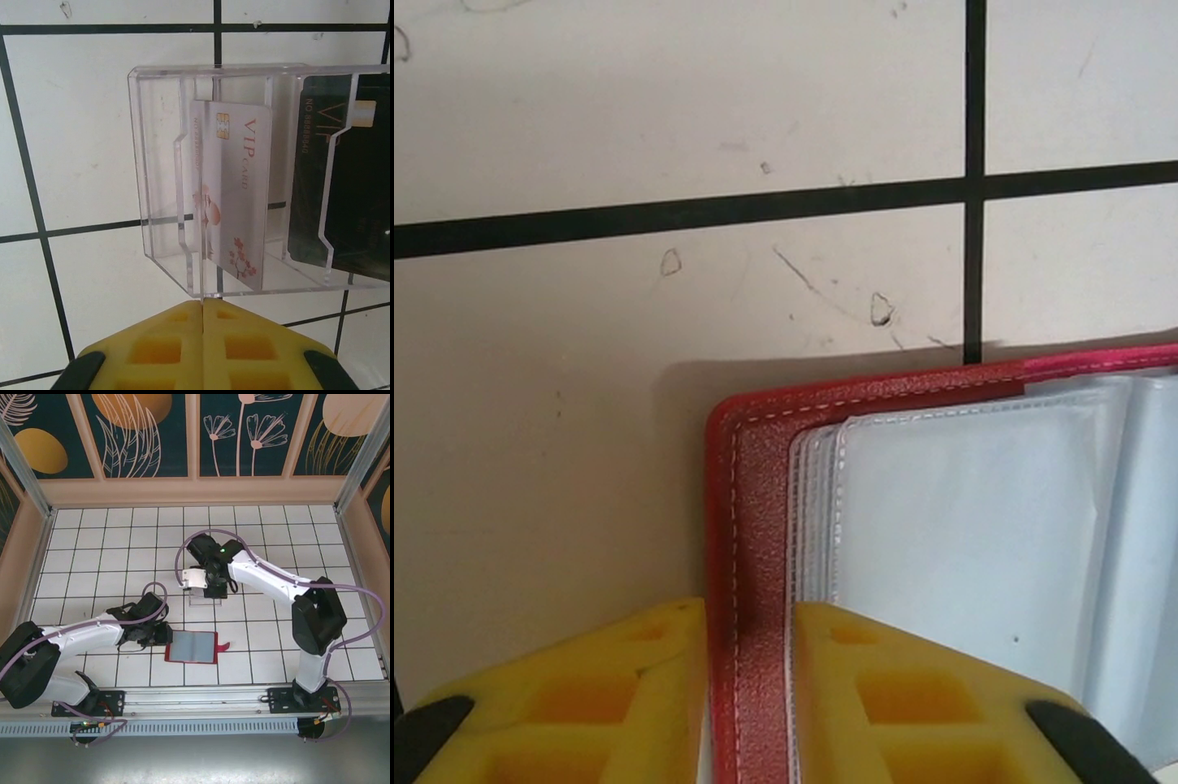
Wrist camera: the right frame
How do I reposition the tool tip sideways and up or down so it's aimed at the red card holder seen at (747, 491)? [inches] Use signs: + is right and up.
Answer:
0.0, 0.6
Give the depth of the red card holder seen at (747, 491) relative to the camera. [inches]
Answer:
3.9
